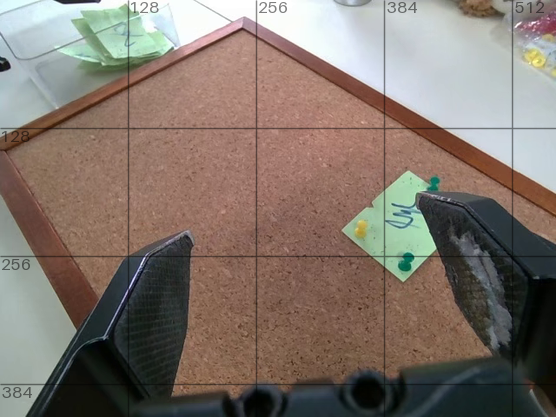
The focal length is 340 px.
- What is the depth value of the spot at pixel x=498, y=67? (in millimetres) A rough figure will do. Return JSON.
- {"value_mm": 351}
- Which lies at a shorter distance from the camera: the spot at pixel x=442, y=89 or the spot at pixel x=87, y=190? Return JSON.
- {"value": "spot at pixel x=87, y=190"}
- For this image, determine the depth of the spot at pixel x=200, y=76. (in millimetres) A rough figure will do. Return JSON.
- {"value_mm": 335}
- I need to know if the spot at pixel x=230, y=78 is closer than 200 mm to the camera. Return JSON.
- {"value": false}
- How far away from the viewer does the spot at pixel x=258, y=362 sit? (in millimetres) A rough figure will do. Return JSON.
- {"value_mm": 190}
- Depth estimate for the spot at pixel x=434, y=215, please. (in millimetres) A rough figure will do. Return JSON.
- {"value_mm": 92}
